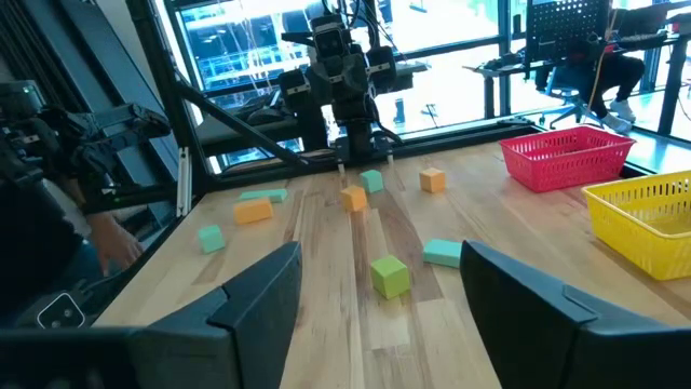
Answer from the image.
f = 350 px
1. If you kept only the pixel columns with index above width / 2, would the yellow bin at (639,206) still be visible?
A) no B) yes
B
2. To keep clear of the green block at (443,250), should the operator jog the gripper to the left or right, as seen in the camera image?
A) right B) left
B
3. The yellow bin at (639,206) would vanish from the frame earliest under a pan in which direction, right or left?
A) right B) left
B
